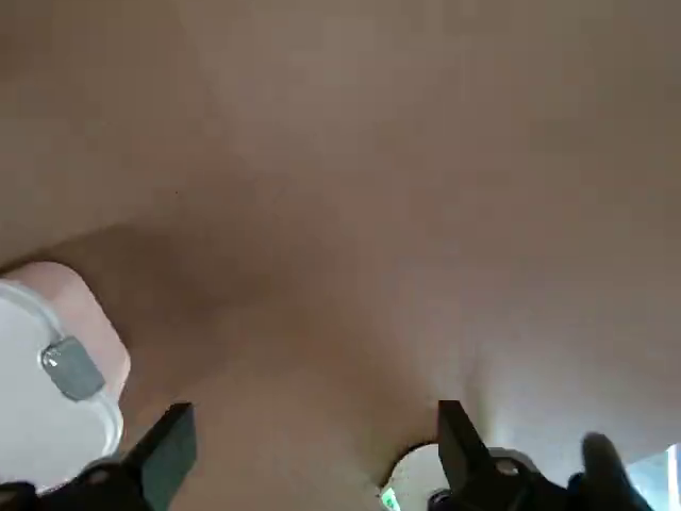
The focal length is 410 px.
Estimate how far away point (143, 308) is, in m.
0.519
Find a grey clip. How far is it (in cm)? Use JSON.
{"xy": [73, 368], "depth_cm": 42.3}
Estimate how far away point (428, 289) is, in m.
0.579
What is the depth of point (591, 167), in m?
0.542
